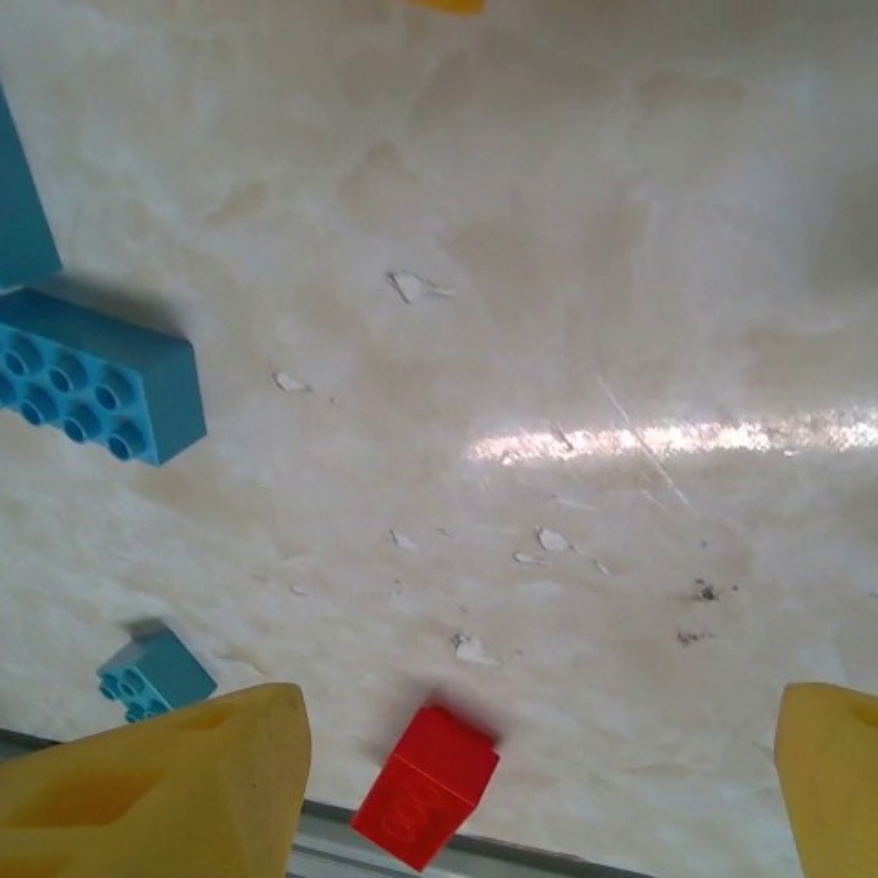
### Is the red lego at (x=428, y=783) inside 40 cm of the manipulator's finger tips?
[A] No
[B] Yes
B

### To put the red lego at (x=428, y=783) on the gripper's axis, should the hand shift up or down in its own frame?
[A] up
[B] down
B

